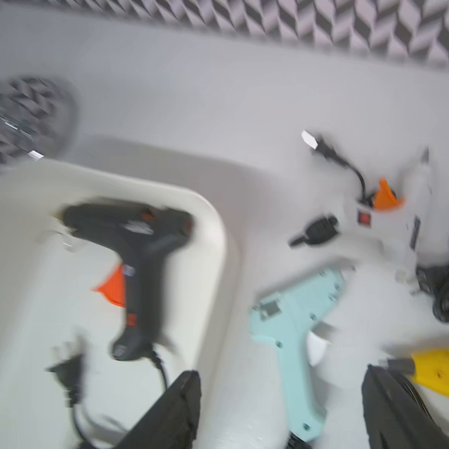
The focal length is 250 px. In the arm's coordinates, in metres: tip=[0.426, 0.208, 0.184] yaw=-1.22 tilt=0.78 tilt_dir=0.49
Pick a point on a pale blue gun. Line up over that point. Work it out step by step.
Pale blue gun: pixel (288, 314)
Where the gripper would land: (278, 338)
Error right in the picture ≈ 0.011 m
Error up in the picture ≈ 0.021 m
Picture right, in the arm's axes = (cos(yaw), sin(yaw)) = (cos(-1.22), sin(-1.22)) = (0.344, -0.939)
Picture up, in the arm's axes = (-sin(yaw), cos(yaw)) = (0.939, 0.344)
Move = error right * picture right + error up * picture up = 0.011 * (0.344, -0.939) + 0.021 * (0.939, 0.344) = (0.024, -0.003) m
New position = tip + move = (0.426, 0.208) + (0.024, -0.003) = (0.450, 0.205) m
Distance to move = sqrt(0.024^2 + (-0.003)^2) = 0.024 m
Lined up to begin with (within 0.02 m)? 0.024 >= 0.02, so no
